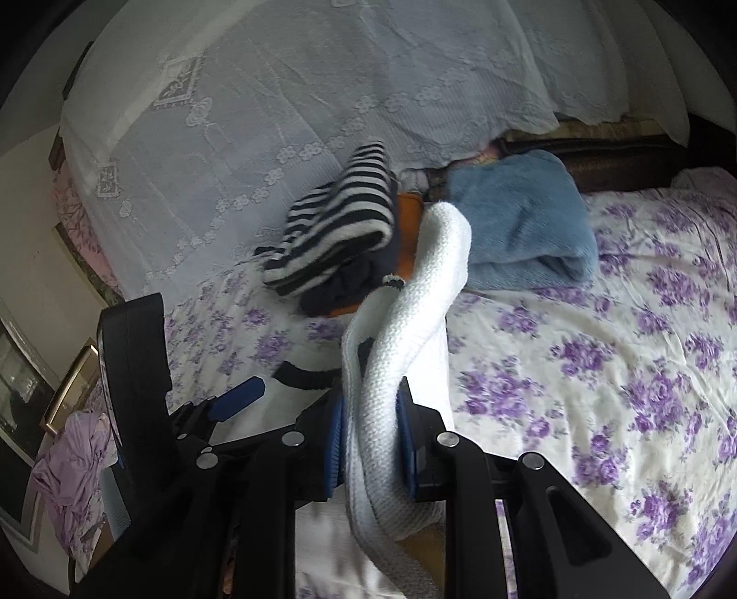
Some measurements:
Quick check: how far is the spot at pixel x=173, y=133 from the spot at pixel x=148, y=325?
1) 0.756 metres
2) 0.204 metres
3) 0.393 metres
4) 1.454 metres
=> 1
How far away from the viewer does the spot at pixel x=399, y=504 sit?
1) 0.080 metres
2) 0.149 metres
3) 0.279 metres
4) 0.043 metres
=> 1
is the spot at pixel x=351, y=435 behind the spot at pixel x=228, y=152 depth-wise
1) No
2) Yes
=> 1
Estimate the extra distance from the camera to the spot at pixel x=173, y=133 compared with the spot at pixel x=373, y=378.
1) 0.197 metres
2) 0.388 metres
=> 2
